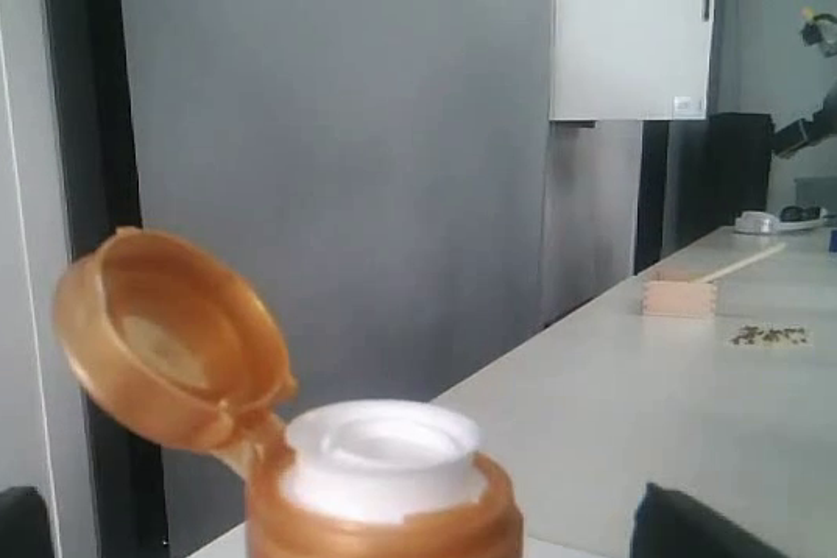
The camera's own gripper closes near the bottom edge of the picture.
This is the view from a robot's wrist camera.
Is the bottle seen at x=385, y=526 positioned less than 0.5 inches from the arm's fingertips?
no
